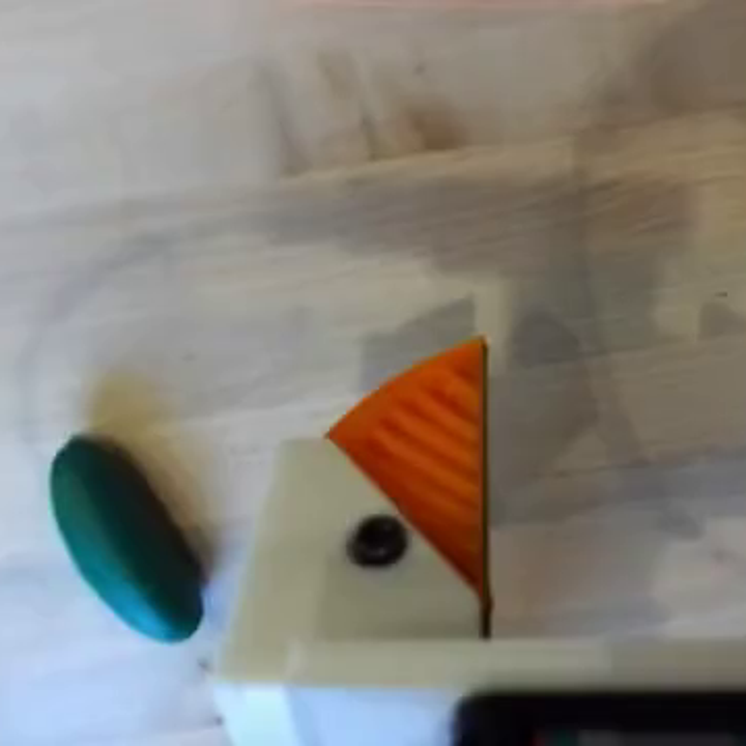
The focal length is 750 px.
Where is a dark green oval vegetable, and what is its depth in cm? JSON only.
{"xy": [123, 533], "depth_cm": 29.1}
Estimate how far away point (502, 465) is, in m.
0.316
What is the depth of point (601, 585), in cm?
32.0
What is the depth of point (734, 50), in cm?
31.7
